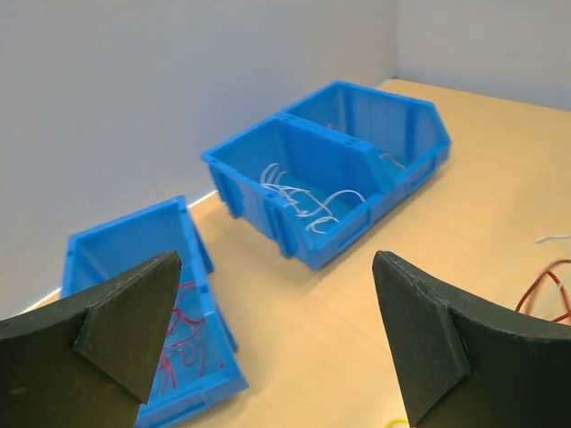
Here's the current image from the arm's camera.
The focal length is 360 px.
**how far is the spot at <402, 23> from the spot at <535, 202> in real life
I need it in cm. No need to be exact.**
Around 55 centimeters, point to point.

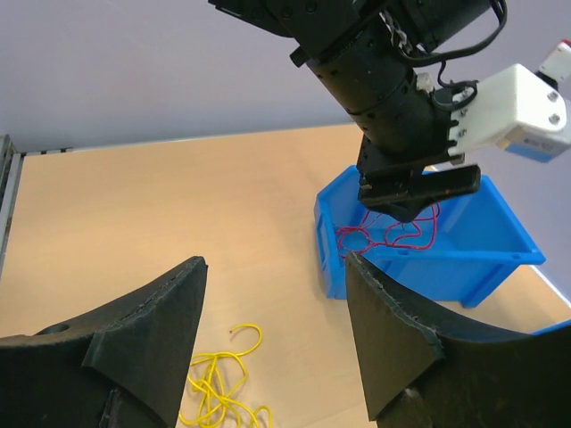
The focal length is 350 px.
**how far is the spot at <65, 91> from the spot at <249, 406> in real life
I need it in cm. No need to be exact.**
Around 55 centimeters, point to point.

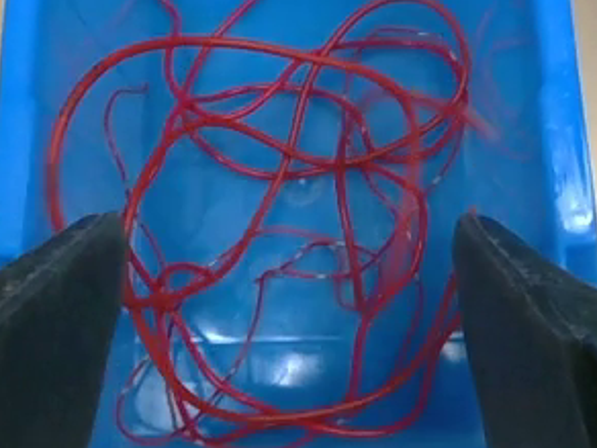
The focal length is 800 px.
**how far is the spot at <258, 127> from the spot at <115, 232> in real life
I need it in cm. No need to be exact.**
Around 17 centimeters, point to point.

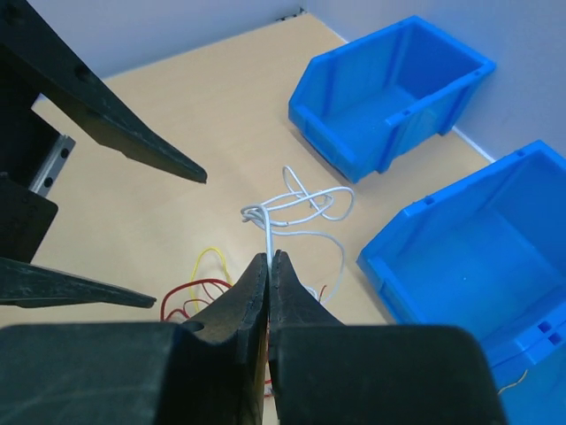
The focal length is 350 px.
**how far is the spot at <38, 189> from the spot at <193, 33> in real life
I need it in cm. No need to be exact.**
Around 61 centimeters, point to point.

